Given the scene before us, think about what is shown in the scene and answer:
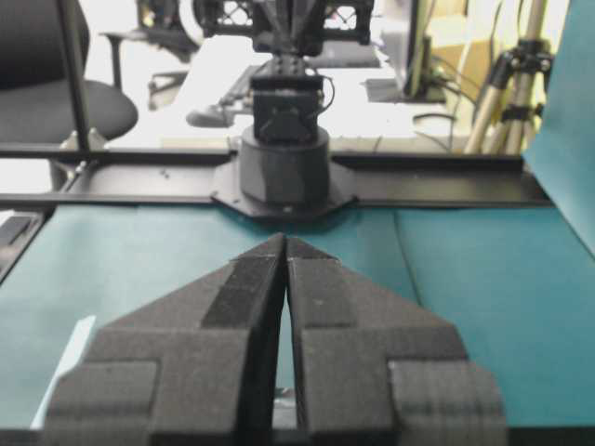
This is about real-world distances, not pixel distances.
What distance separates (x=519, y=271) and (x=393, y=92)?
75.5 centimetres

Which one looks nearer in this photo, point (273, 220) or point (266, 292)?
point (266, 292)

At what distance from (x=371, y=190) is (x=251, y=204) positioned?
0.597 ft

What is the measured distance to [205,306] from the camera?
0.104 m

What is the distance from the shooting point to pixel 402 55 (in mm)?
1333

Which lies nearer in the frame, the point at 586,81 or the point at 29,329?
the point at 29,329

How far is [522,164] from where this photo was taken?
92.1 centimetres

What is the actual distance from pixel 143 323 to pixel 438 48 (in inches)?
61.76

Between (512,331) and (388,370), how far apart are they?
55.6 centimetres

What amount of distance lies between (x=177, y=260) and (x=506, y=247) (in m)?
0.393

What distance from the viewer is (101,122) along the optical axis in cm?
155.0

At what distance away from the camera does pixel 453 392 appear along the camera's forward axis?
7.9cm

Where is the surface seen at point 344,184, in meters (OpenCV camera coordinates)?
(0.069, -0.065, 0.827)

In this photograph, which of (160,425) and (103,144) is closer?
(160,425)

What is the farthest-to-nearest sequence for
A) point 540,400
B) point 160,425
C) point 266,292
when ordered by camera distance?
point 540,400, point 266,292, point 160,425

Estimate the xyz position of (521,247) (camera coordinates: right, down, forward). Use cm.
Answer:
(27.6, 1.9, 73.4)

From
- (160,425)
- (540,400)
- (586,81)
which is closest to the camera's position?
(160,425)

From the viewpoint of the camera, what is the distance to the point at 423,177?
2.929ft

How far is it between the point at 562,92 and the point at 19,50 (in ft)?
5.177

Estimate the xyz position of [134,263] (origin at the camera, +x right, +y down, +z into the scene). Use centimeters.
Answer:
(-18.0, 3.6, 68.3)

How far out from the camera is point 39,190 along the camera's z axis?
2.679 ft

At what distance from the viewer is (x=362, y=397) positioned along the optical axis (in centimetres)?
7.9

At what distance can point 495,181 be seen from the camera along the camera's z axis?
2.907ft
